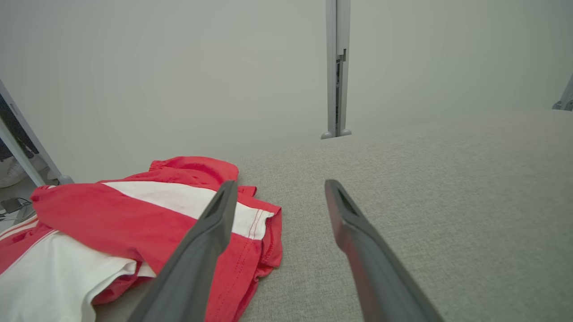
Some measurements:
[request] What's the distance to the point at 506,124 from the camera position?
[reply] 41.6 cm.
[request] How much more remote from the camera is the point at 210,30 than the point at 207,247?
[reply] 53.0 cm.
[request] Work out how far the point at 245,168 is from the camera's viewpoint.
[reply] 37.7 cm.
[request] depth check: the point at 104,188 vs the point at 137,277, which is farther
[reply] The point at 104,188.
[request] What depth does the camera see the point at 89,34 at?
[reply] 56.4 cm.
